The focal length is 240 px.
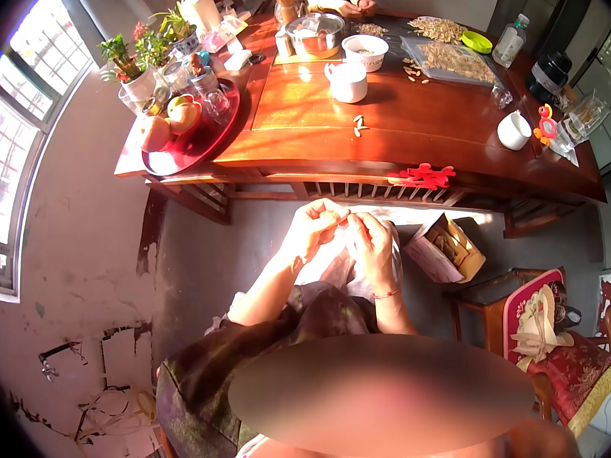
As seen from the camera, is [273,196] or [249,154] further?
[273,196]

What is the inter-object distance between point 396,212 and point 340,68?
2.776 feet

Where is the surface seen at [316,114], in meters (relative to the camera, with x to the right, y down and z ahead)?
(0.021, -0.255, 0.482)

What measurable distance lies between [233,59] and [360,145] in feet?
1.614

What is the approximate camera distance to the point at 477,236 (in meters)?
1.008

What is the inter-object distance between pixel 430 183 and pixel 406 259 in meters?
0.591

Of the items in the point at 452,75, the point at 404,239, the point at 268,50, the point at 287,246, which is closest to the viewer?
the point at 287,246

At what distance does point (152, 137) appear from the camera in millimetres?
405

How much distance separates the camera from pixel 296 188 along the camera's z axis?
104.7cm

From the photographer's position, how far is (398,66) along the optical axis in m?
0.486

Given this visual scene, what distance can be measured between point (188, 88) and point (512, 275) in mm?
1599

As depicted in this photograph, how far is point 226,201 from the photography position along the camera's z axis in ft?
3.993

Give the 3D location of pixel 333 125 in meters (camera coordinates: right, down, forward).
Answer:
(0.058, -0.221, 0.466)

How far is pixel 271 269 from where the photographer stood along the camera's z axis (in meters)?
0.384

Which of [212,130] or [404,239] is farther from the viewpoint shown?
[404,239]

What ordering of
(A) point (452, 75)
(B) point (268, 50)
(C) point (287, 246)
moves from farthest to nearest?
(B) point (268, 50)
(A) point (452, 75)
(C) point (287, 246)

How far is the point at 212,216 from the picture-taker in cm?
117.4

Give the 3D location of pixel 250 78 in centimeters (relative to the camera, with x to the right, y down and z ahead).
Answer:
(-16.2, -41.7, 54.6)

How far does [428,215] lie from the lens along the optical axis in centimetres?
108.5

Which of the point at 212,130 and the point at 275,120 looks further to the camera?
the point at 212,130

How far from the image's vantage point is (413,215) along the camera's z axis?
110.5 cm

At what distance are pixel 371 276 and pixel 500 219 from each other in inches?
46.05

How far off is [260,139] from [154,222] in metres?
1.090
